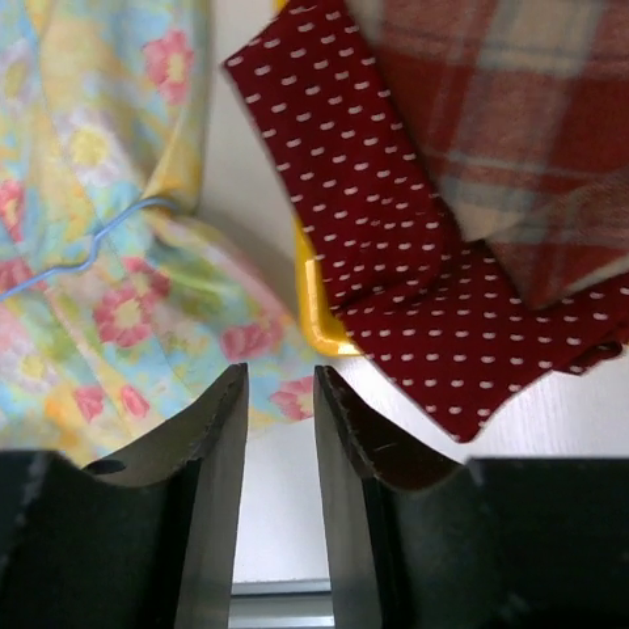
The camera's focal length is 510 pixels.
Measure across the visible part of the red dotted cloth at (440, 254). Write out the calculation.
Real span ≈ 20.3 cm
Edge pixels: (236, 86), (582, 371)
Span in pixels = √((582 - 236)² + (371 - 86)²) = 448 px
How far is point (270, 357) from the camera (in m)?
0.340
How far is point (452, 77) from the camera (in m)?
0.235
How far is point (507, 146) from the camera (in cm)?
23.5
